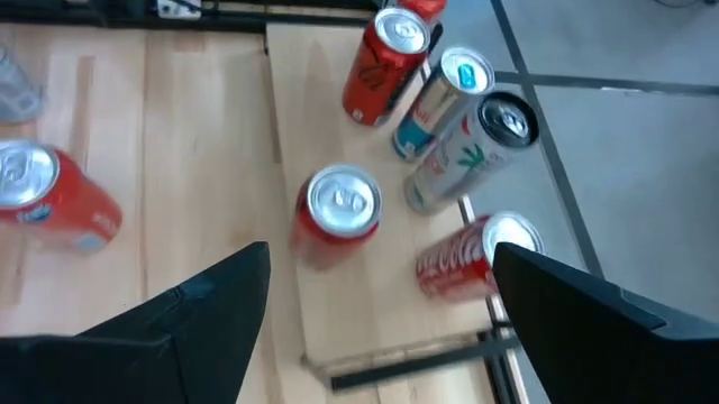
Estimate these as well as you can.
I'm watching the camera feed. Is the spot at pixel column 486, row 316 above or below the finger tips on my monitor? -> below
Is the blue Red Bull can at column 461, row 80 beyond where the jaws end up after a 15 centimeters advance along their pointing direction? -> yes
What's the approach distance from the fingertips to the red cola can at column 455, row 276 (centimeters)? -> about 16.5 centimeters
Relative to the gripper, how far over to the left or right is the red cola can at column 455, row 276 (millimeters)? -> right: 71 millimeters
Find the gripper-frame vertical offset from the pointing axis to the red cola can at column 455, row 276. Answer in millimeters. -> down: 112 millimeters
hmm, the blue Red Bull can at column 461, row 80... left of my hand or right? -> right
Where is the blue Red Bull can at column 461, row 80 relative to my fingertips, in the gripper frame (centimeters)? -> right: 8.0 centimeters, up: 4.0 centimeters, forward: 23.6 centimeters
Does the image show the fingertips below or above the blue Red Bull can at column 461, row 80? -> below
